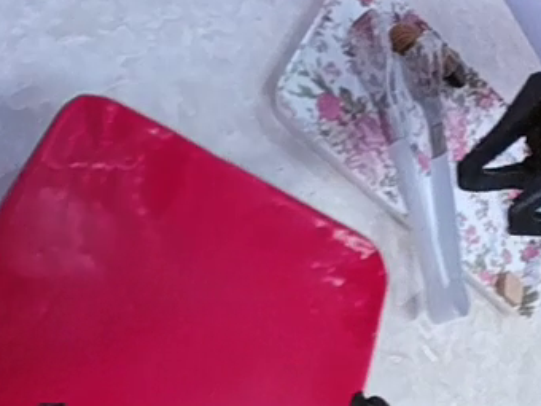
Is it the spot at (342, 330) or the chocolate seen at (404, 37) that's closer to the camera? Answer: The spot at (342, 330).
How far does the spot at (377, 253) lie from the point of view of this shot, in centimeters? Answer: 29.1 centimeters.
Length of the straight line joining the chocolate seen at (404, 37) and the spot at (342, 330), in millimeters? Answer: 309 millimeters.
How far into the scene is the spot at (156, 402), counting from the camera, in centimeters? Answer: 20.7 centimeters.
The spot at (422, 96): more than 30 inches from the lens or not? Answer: No.
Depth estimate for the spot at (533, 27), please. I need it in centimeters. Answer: 70.0 centimeters.
